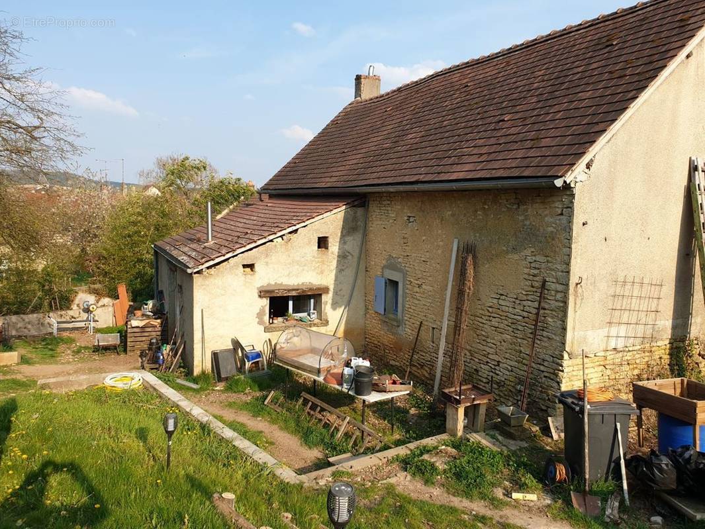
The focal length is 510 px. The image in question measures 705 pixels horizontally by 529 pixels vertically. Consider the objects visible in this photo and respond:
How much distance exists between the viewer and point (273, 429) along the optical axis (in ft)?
30.0

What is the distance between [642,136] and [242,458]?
7.85 m

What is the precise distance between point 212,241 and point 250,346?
2.97m

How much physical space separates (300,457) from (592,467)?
426cm

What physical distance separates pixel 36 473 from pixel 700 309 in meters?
10.7

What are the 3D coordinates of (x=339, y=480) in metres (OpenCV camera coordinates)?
(-0.18, 2.85, 6.69)

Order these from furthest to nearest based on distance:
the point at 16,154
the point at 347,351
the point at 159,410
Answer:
1. the point at 16,154
2. the point at 347,351
3. the point at 159,410

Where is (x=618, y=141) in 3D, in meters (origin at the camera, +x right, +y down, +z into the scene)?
(4.21, -1.95, 8.01)

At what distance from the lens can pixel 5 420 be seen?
23.4 feet

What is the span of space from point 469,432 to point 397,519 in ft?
9.08

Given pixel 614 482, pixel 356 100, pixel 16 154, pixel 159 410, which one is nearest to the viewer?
pixel 614 482

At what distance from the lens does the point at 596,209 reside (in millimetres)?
7994

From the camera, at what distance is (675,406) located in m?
6.45

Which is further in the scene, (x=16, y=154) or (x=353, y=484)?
(x=16, y=154)

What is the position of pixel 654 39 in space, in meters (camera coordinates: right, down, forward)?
(5.29, -3.95, 8.87)

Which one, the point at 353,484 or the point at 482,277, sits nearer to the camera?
the point at 353,484

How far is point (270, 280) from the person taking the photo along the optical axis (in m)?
12.4

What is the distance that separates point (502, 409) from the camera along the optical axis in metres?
8.16

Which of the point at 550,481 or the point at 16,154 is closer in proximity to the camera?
the point at 550,481

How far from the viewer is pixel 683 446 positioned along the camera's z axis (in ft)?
19.5

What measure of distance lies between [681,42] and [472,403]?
6.73 meters

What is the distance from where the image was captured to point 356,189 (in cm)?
1290

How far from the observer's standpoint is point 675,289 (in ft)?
29.6
